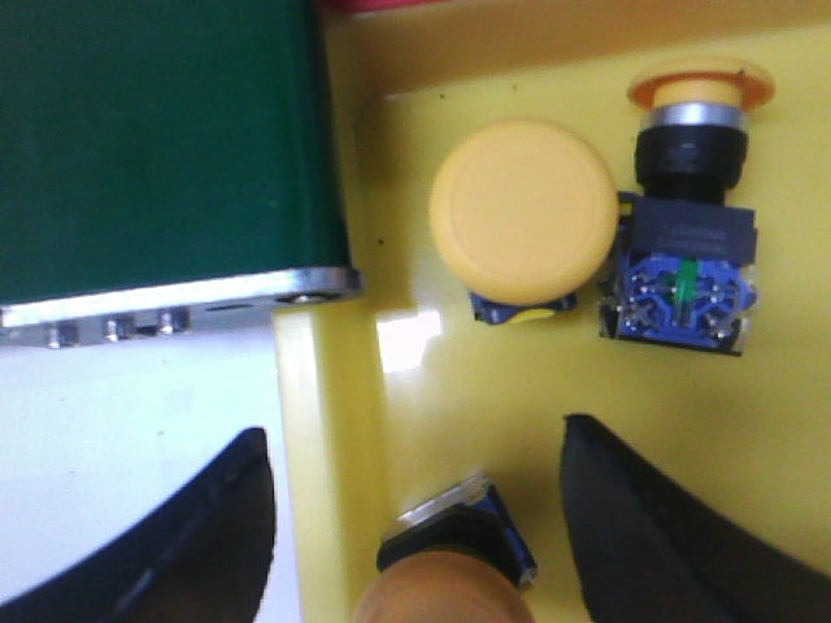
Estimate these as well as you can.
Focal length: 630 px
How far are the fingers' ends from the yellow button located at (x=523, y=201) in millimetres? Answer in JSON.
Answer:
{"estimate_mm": 55}
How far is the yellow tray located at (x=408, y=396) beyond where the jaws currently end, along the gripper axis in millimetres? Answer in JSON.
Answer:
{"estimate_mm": 80}
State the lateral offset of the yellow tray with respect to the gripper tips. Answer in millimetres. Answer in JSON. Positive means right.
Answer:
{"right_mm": -3}
